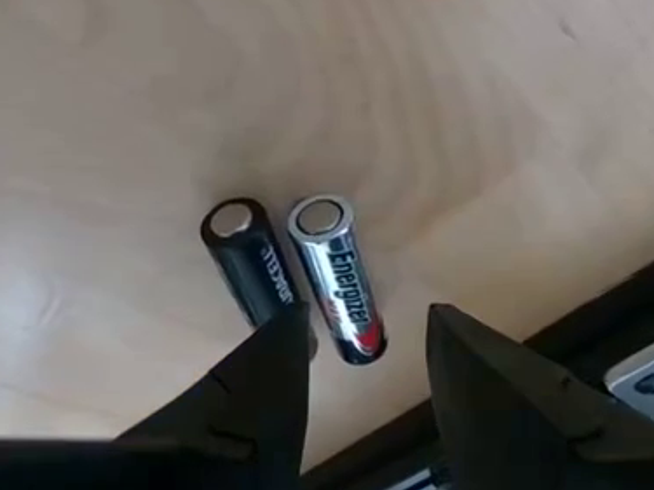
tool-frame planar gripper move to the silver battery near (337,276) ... 0.7cm left, 0.4cm up
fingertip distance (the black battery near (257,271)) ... 2.5cm
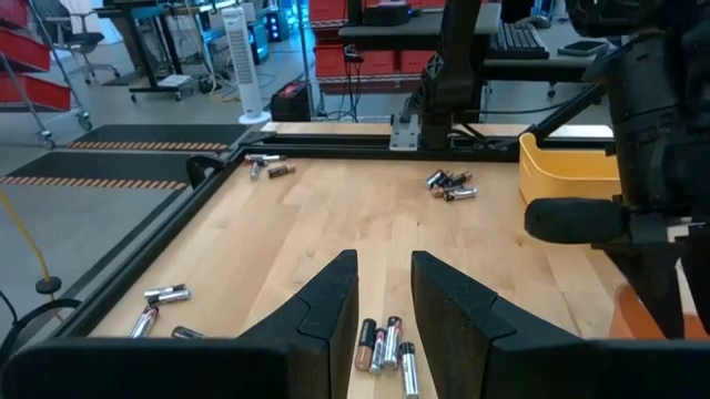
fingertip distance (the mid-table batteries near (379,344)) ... 25.4cm
